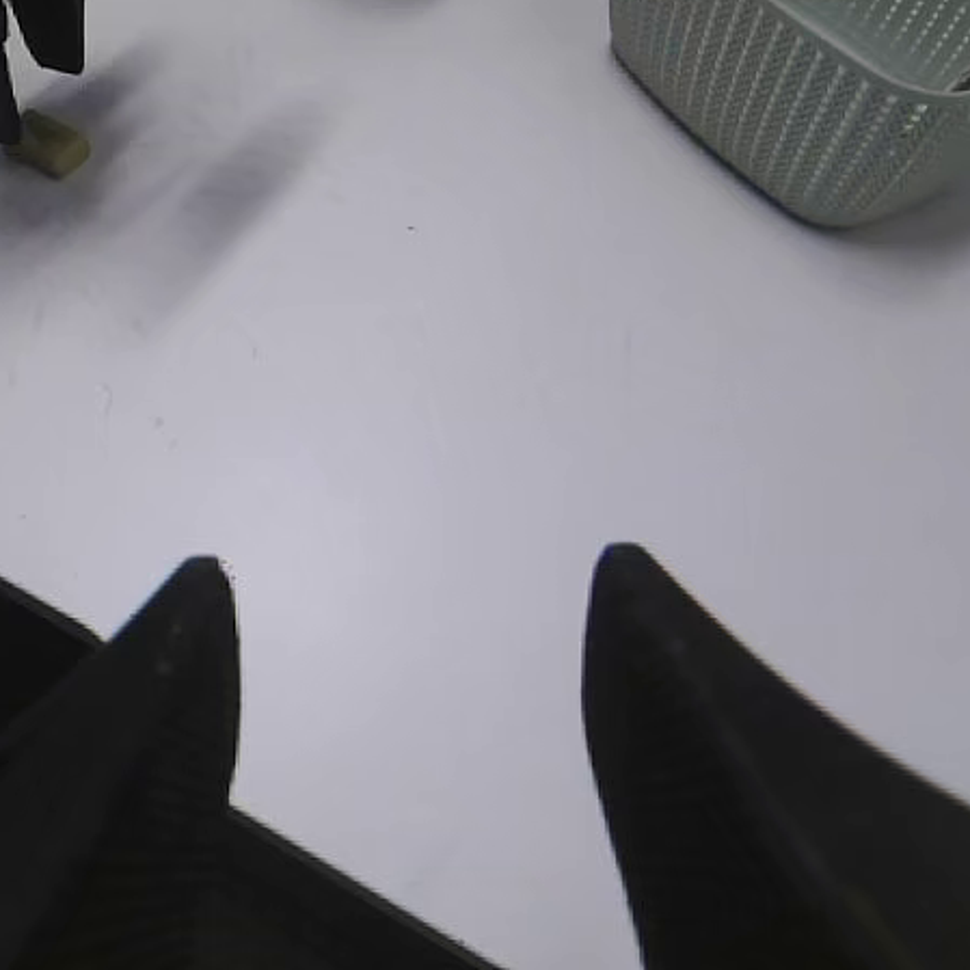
Question: Tell me the sideways offset of the basket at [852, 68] relative to the end effector. I need it in centimeters.
Answer: Right: 18 cm.

Question: Tell me the sideways offset of the small tan eraser relative to the end effector. I need it in centimeters.
Answer: Left: 15 cm.

Question: Along the tool's pointing axis, how far past the tip is the basket, in centimeters?
Answer: Approximately 34 cm.

Question: From the camera, how far is the small tan eraser, in centimeters?
Answer: Approximately 46 cm.

Question: How much up or down, in gripper terms, separates the jaws' aim from the basket, in centimeters?
Answer: Up: 2 cm.

